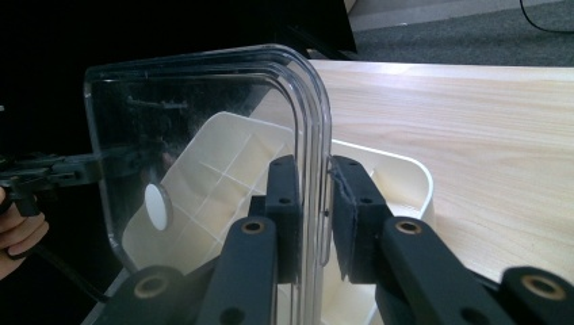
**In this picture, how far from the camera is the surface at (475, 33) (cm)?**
115.6

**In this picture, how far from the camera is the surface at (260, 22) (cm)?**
133.8

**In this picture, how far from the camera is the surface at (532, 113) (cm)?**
26.6

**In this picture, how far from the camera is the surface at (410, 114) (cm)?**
33.0

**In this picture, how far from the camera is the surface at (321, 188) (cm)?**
10.3

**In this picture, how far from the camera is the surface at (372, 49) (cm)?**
142.7

